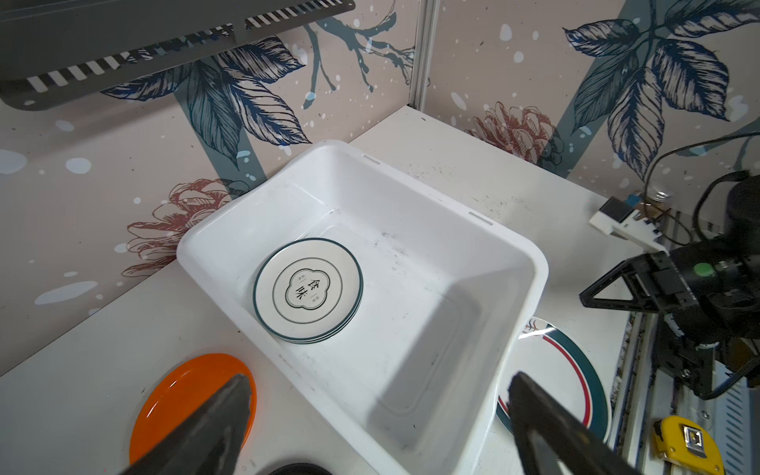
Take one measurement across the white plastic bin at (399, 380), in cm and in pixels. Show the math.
Actual size ≈ 40.9 cm
Edges: (278, 173), (495, 399)
Size in pixels = √((495 − 278)² + (399 − 173)²) = 313 px
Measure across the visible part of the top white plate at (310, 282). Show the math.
Actual size ≈ 17.6 cm
Edges: (281, 247), (332, 331)
Size in pixels = √((332 − 281)² + (331 − 247)²) = 98 px
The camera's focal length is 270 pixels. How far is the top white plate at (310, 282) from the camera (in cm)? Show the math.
Distance = focal length × actual size ÷ size in pixels = 270 × 17.6 ÷ 98 = 48.5 cm
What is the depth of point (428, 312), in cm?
46.4
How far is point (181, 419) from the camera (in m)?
0.36
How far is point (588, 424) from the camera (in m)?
0.36
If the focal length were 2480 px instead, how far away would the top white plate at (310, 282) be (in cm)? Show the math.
Distance = focal length × actual size ÷ size in pixels = 2480 × 17.6 ÷ 98 = 445.4 cm
